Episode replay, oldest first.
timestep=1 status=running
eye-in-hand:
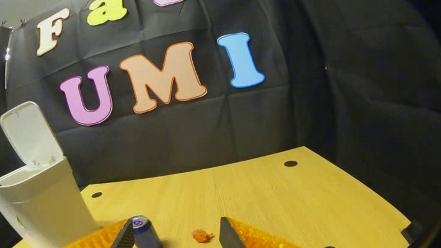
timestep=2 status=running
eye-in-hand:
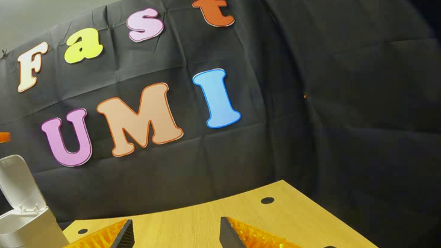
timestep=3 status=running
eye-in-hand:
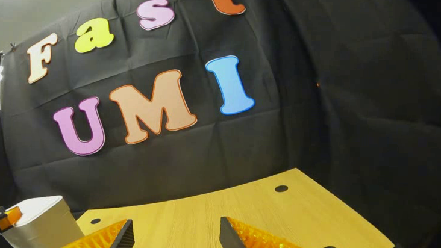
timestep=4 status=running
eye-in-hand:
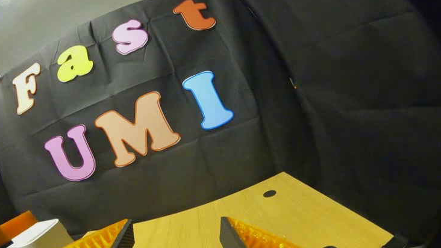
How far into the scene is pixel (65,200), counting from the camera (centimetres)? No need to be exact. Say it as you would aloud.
Seventy-six centimetres
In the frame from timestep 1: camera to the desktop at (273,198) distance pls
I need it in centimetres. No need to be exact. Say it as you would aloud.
Fifty-four centimetres
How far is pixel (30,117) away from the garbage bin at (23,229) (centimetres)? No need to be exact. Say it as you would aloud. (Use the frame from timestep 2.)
Eighty-three centimetres
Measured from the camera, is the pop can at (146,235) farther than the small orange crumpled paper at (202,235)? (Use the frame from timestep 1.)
Nope
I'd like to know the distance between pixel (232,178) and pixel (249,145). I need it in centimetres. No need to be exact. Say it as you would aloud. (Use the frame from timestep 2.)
Nineteen centimetres
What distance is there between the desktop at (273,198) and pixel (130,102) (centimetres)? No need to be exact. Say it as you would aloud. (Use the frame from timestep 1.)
Seventy-five centimetres
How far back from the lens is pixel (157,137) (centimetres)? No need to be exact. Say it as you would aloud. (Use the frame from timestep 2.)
Eighty-six centimetres
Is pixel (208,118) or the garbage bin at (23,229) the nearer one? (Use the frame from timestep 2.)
The garbage bin at (23,229)
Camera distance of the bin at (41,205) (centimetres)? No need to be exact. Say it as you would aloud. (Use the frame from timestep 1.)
Twenty-six centimetres
